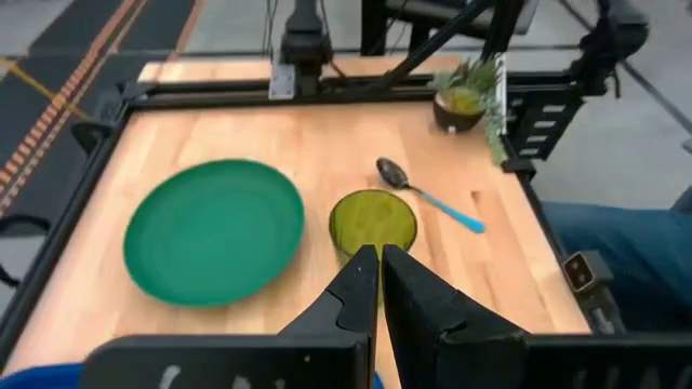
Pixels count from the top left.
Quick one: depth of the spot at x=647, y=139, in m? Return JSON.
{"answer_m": 1.73}
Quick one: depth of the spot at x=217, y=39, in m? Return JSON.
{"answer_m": 2.31}
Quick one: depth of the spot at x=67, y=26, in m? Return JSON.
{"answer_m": 2.35}
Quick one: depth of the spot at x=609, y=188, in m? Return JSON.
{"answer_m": 1.53}
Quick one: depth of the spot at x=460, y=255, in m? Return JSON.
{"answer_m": 0.51}
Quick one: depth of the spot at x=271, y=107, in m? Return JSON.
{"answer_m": 0.71}
